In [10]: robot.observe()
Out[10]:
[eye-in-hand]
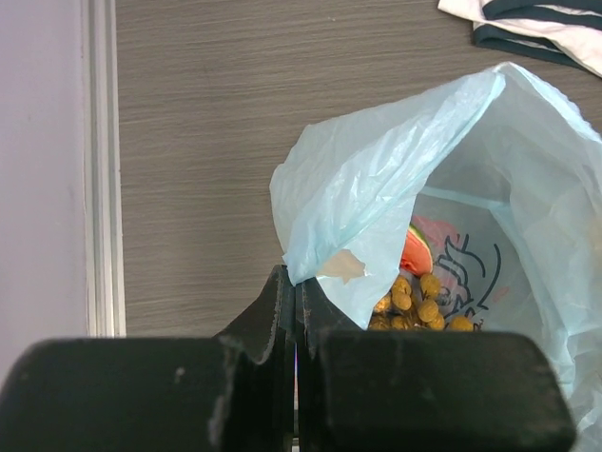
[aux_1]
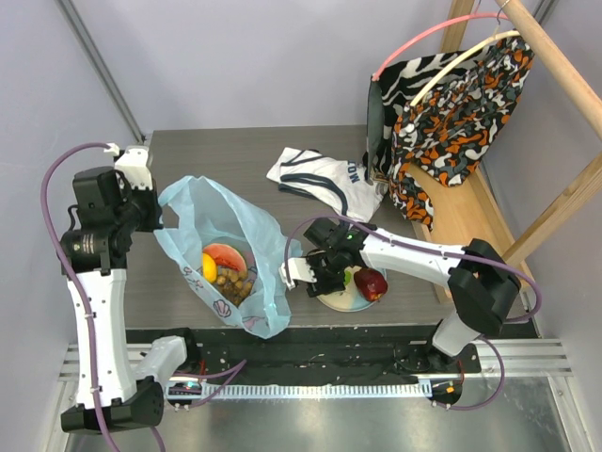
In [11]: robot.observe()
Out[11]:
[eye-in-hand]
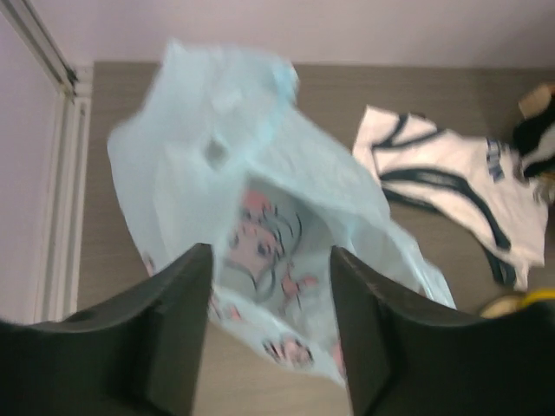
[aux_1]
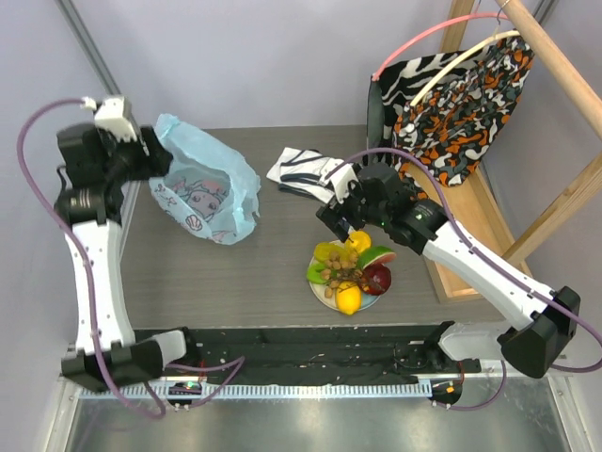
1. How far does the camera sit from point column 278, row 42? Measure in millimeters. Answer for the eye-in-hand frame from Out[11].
587
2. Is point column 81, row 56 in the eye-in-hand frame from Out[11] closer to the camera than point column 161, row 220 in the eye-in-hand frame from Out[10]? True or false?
false
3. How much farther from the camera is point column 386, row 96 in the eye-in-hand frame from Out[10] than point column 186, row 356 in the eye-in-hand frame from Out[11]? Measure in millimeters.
352
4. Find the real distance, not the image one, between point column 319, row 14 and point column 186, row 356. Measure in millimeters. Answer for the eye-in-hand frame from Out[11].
578
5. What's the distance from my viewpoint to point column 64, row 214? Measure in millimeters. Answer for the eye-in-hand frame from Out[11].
497
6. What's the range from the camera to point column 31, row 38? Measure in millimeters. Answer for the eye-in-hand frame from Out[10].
424
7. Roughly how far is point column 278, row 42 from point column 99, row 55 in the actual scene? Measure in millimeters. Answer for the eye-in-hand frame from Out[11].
305
